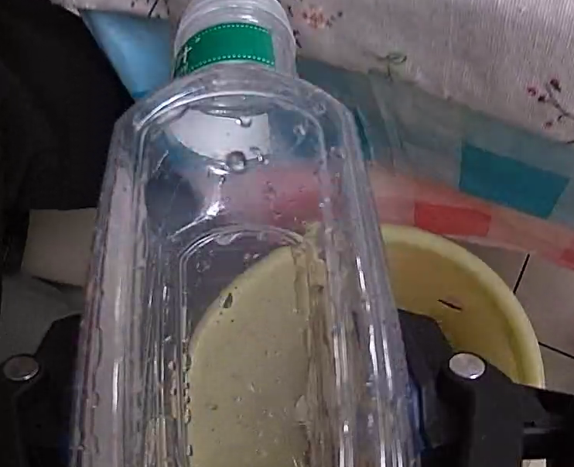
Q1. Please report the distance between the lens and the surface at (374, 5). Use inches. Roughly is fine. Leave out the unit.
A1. 5

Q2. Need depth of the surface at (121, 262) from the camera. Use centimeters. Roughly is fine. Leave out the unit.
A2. 8

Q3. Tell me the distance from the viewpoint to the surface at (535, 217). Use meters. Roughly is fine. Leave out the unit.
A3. 0.24

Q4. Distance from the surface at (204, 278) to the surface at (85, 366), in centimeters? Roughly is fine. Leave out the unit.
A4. 3

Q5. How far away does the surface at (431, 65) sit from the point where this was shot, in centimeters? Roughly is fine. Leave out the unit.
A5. 15

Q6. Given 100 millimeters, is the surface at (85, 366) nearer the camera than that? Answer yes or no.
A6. Yes

